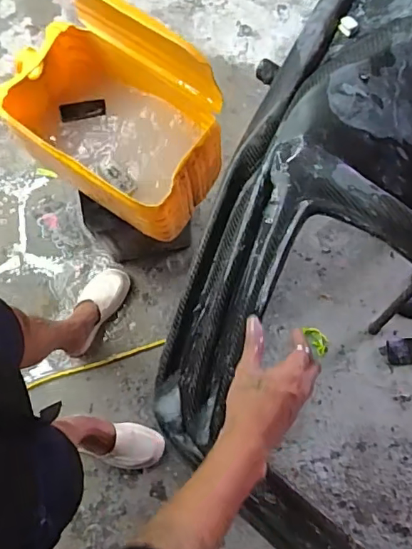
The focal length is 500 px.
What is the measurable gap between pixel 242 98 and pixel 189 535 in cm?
142.0

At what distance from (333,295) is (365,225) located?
0.871 metres

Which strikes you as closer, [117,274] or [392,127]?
[392,127]

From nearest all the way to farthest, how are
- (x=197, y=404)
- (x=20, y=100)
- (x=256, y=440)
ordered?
(x=256, y=440) → (x=197, y=404) → (x=20, y=100)

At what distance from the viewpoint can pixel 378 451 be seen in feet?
4.310

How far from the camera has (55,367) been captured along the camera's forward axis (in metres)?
1.326

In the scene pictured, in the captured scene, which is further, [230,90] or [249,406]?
[230,90]

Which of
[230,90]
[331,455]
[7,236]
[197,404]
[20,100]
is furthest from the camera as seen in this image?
[230,90]

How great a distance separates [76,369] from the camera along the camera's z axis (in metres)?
1.331

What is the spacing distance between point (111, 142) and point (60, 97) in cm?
14.5

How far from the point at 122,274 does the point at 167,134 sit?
0.493m

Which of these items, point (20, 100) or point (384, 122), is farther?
point (20, 100)

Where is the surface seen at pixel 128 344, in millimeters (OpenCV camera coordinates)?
(-209, 191, 1355)

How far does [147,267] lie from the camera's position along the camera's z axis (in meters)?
1.407

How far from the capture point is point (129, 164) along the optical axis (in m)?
1.033

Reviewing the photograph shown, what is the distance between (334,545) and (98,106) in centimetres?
90.7

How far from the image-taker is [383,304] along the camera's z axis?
4.542 ft

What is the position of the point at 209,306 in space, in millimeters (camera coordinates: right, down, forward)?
(5, 40, 619)

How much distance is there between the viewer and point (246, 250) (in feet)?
1.947

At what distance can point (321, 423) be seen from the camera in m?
1.319

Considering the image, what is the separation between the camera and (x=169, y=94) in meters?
1.045

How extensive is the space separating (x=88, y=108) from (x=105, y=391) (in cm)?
70.9

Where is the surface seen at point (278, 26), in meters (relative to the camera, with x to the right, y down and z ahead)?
(0.224, -0.766, 1.577)
